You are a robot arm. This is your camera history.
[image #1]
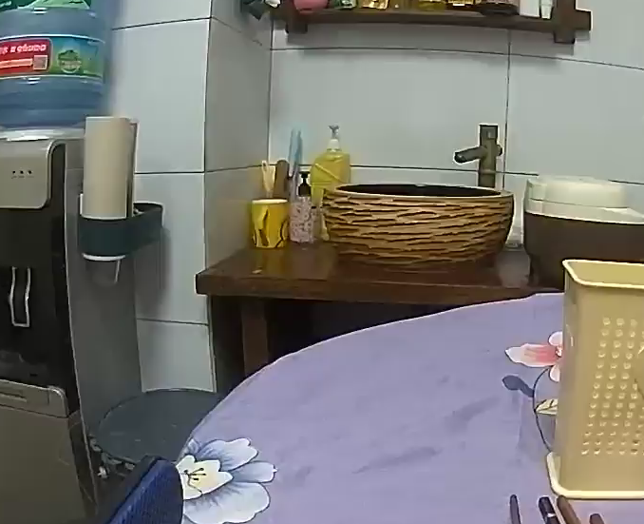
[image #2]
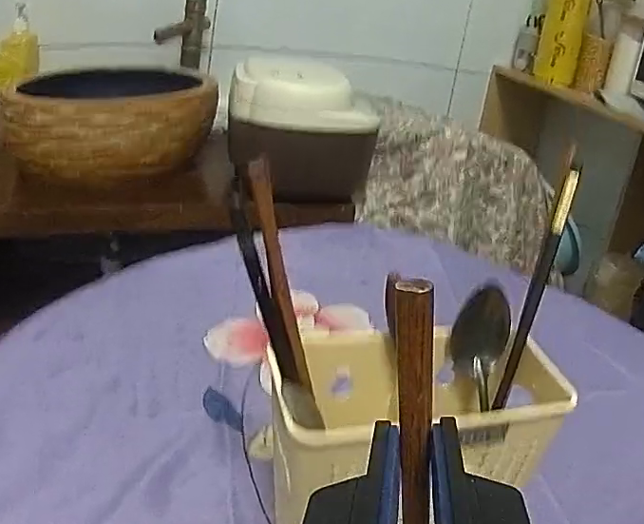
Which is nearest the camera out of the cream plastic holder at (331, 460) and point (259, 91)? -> Closer: the cream plastic holder at (331, 460)
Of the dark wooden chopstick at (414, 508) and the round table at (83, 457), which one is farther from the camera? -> The round table sits farther back.
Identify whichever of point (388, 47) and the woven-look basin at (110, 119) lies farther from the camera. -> I'd go with point (388, 47).
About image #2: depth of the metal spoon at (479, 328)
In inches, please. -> Its depth is about 11.7 inches.
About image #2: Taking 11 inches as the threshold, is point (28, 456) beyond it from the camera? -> Yes.
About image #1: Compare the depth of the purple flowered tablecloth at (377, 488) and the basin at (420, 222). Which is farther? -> That's the basin.
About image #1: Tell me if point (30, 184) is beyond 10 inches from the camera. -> Yes.
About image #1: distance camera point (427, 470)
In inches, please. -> The depth is 15.6 inches.
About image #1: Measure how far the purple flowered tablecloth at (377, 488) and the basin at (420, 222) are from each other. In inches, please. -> It's about 26.6 inches.
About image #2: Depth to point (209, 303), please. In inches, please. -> 22.8 inches or so.
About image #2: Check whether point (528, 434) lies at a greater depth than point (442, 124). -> No.
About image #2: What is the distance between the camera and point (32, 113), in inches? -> The camera is 30.0 inches from point (32, 113).
